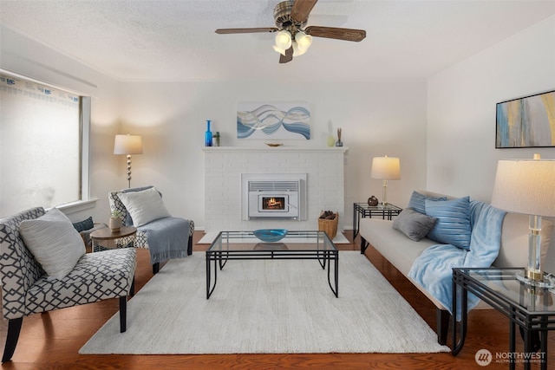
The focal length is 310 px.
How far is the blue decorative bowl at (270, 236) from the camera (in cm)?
299.6
